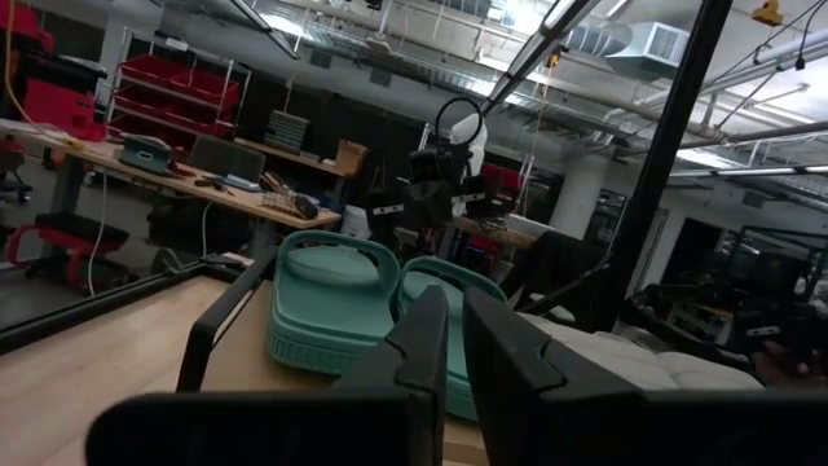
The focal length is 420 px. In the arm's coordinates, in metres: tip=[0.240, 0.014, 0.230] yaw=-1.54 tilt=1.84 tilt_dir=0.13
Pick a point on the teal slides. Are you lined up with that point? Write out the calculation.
Teal slides: at (330, 291)
Spot straight below the gripper: below the image
Gap right in the image: about -0.064 m
Gap up in the image: about 0.228 m
Image right, in the arm's axes = (cos(yaw), sin(yaw)) = (cos(-1.54), sin(-1.54)) = (0.031, -1.000)
Image up, in the arm's axes = (-sin(yaw), cos(yaw)) = (1.000, 0.031)
Move = gap right * image right + gap up * image up = -0.064 * (0.031, -1.000) + 0.228 * (1.000, 0.031) = (0.226, 0.071) m
Goal = tip + move = (0.240, 0.014) + (0.226, 0.071) = (0.466, 0.085) m
Length of the move = sqrt(0.226^2 + 0.071^2) = 0.237 m
Lined up (within 0.02 m)? 0.237 >= 0.02, so no
